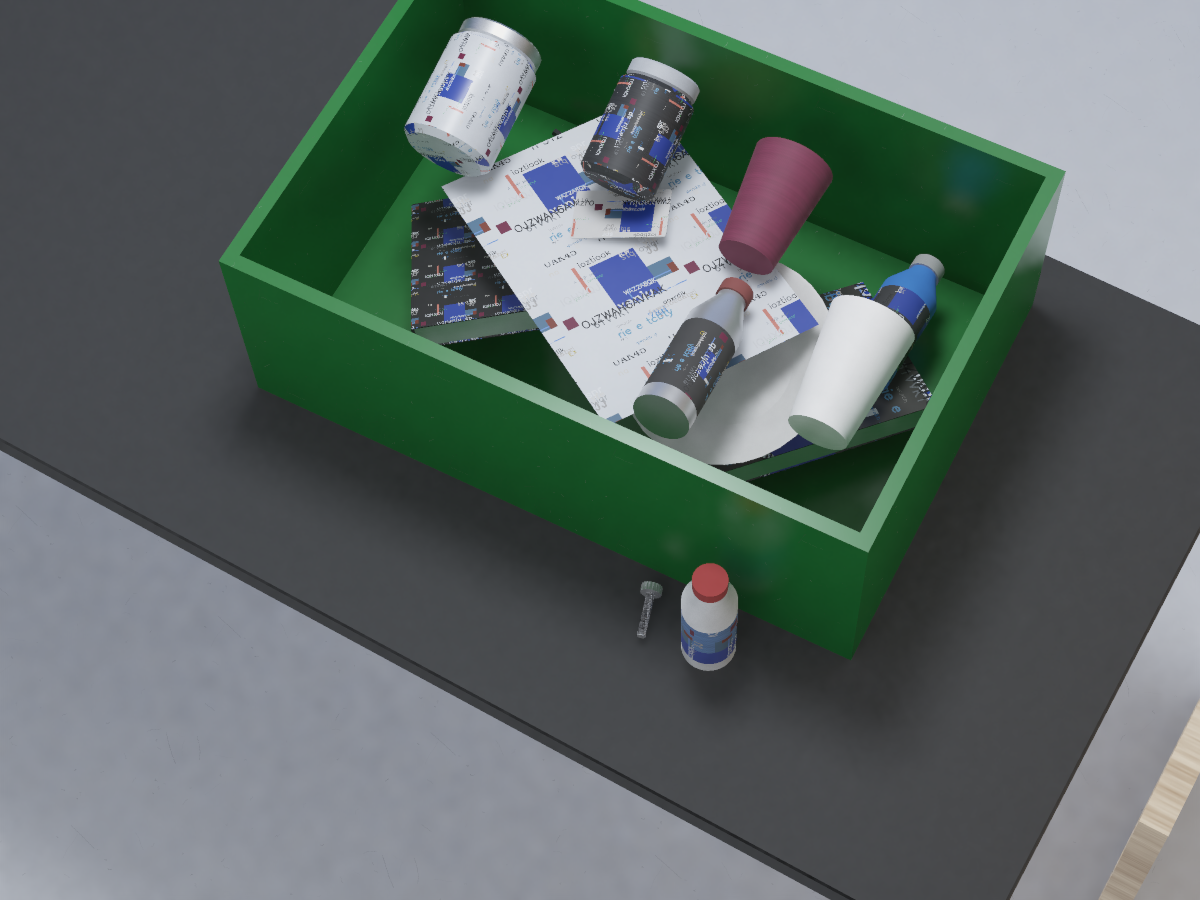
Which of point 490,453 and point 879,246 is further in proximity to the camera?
point 879,246

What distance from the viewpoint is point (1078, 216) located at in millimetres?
3150

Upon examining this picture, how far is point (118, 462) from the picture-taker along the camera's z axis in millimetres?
2237

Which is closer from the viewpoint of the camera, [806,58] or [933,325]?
[933,325]

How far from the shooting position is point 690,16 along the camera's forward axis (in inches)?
130.47

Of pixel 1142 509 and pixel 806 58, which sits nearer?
pixel 1142 509

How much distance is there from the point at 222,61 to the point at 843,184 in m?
0.64

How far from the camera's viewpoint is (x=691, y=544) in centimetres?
208.6

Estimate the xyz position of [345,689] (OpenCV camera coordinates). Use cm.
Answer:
(-29.8, 28.0, 287.9)

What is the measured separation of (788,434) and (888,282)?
0.19m

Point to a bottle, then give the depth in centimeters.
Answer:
(694, 362), 202.3 centimeters

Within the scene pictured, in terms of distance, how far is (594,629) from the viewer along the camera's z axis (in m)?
2.15

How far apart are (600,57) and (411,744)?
934 mm

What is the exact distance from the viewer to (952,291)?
229.1cm

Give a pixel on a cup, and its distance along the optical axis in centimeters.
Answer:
[848, 370], 203.4 centimeters

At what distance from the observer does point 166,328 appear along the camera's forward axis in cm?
230.1

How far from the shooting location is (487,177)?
2.20 metres

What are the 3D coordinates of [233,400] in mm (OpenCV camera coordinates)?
(-337, -45, 2263)

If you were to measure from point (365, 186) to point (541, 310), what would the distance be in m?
0.26
